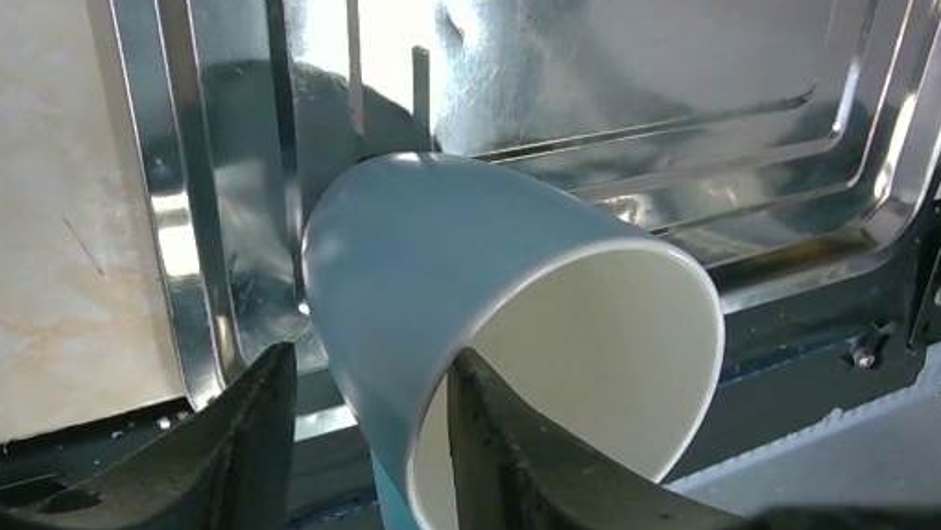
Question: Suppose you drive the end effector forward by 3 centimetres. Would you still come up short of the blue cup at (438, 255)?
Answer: nope

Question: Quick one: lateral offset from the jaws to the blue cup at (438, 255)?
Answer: About 1.4 centimetres to the right.

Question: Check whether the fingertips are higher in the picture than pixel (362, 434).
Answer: Yep.

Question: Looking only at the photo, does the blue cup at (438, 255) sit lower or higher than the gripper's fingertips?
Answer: The blue cup at (438, 255) is higher in the photo.

